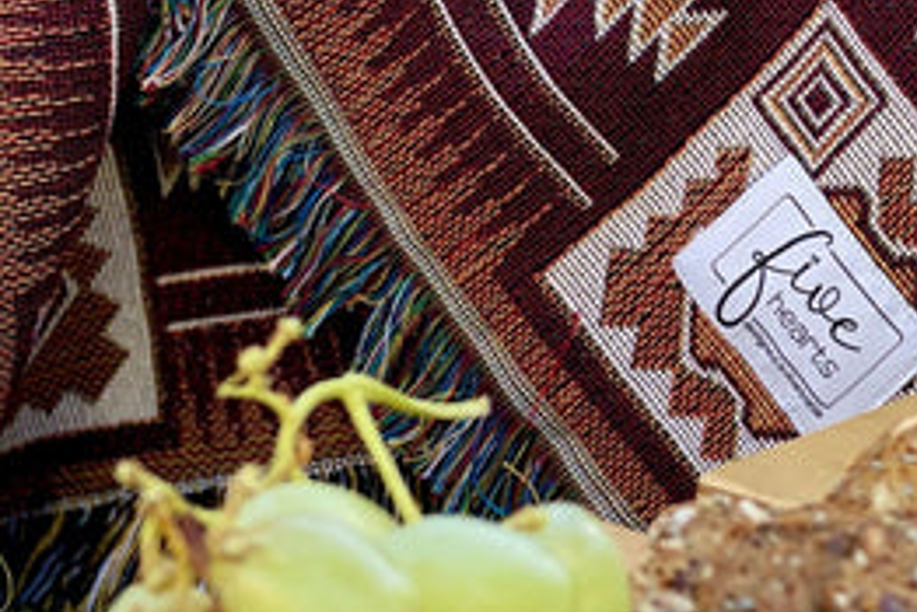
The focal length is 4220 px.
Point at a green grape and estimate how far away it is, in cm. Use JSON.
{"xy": [309, 592], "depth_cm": 60.6}
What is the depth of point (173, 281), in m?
0.88
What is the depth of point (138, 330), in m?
0.88
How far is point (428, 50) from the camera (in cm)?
87.1
